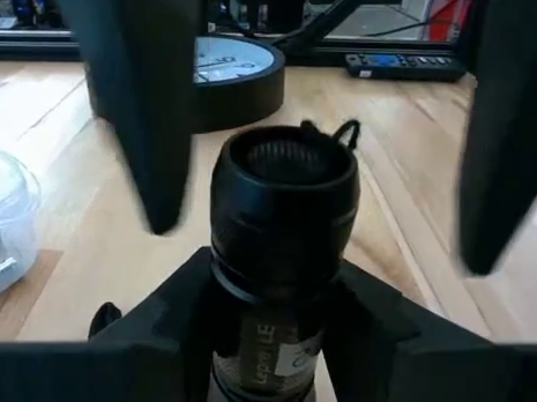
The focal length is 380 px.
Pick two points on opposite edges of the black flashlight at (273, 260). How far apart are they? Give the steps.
Actual span ≈ 2.7 cm
Endpoints: (213, 260), (340, 260)
Apparent span = 340 - 213 = 127 px
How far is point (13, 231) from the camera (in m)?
0.201
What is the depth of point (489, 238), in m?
0.066
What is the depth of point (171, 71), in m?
0.080
